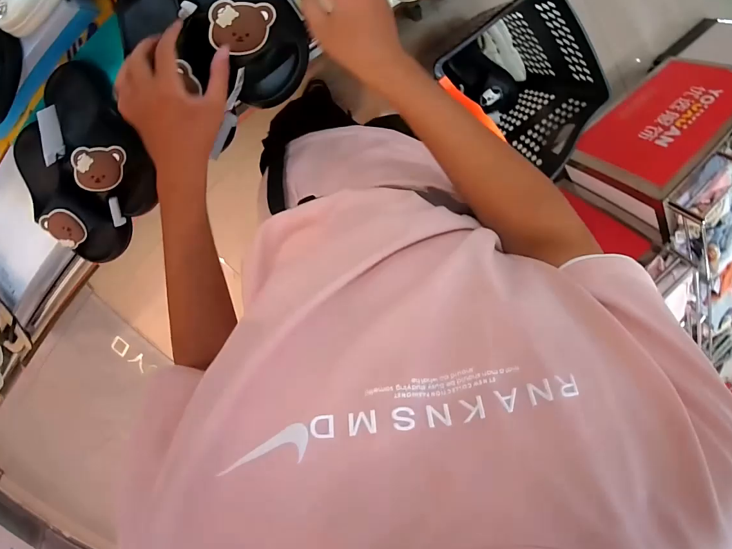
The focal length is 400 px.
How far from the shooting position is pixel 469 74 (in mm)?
1069

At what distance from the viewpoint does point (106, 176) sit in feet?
1.301

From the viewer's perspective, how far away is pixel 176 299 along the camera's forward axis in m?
0.382

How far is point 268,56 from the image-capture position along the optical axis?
1.340 feet

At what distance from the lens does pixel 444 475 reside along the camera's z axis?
6.68 inches

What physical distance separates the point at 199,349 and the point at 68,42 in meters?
0.488

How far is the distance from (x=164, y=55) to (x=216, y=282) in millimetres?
237

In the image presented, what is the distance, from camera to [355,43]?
328mm

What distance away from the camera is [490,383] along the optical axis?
200 mm

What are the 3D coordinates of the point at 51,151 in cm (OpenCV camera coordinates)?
(-41.2, -14.5, 37.3)

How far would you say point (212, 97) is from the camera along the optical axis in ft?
1.065

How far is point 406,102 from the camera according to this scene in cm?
34.8

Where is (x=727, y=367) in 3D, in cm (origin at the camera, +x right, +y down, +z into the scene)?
(164.7, 48.4, 121.4)

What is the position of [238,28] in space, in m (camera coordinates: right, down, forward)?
(-0.136, -0.248, 0.336)
